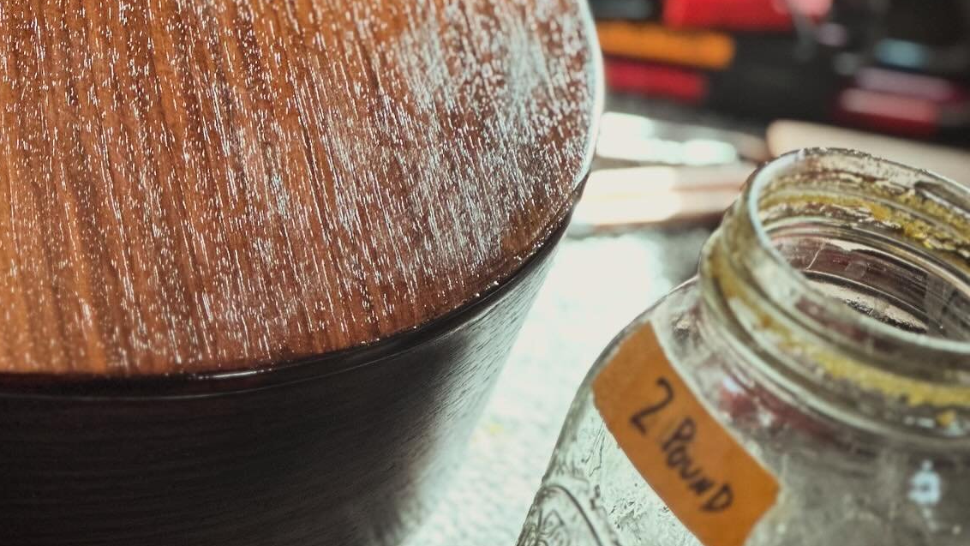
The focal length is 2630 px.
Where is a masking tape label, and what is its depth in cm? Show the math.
Location: (680, 447)
Edges: (613, 354), (745, 539)
Span in the image = √((745 - 613)² + (539 - 354)²) = 227 px
Physical span ≈ 4.8 cm
Distance = focal length × physical span / span in the image = 2630 × 4.8 / 227 = 55.6 cm
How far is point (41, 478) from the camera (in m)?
0.592
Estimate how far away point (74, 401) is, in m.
0.576
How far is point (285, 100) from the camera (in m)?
0.652
